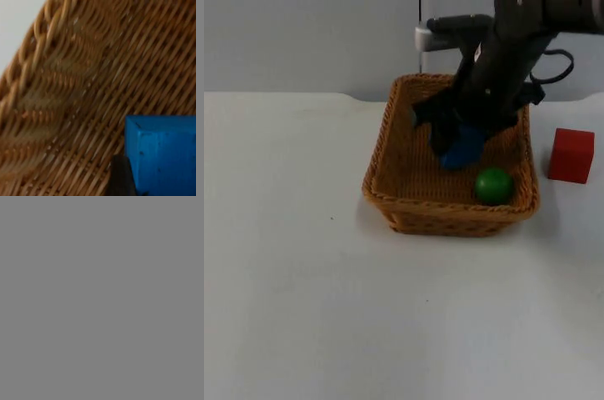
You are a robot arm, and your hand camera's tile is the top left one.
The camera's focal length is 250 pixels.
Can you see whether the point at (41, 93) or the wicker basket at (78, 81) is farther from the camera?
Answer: wicker basket at (78, 81)
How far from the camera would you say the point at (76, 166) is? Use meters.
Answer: 0.157
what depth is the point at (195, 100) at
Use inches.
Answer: 6.4
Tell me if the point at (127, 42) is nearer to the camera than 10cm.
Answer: no
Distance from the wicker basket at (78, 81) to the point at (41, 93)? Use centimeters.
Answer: 3.4
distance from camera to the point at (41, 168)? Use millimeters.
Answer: 157
